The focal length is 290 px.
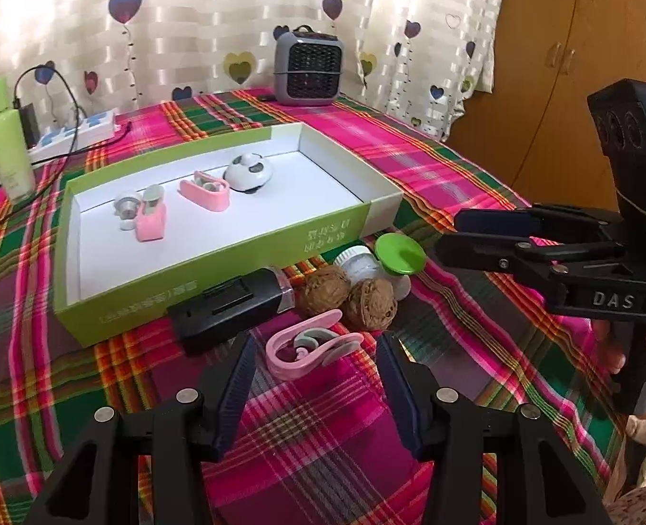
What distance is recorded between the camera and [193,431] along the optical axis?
0.064 m

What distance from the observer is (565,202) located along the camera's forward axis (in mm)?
733

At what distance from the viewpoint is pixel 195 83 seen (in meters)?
0.456

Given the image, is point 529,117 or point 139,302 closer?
point 139,302

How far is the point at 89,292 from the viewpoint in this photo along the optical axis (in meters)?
0.146

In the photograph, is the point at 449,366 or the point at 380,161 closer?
the point at 449,366

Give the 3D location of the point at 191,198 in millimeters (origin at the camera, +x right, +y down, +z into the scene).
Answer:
(-108, -52, 220)

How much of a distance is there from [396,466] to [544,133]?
1.060 meters

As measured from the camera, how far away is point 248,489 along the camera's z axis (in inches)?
3.81

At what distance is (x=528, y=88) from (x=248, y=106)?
0.907 meters

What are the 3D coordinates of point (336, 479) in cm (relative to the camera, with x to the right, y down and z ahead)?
(0.7, 9.8, 10.6)

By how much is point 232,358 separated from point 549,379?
0.208 meters

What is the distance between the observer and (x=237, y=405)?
0.085 meters

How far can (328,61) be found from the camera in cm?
39.8

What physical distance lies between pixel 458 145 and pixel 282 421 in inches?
44.47

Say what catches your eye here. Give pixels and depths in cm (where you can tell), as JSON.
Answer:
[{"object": "white round gadget", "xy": [248, 173], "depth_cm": 23.3}, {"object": "shallow green-and-white box", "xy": [92, 293]}, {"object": "green-lidded white jar", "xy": [399, 254], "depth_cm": 17.3}, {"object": "loose pink clip", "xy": [310, 349], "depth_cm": 14.3}]

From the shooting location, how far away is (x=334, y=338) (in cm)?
14.1

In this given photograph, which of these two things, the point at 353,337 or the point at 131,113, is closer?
the point at 353,337
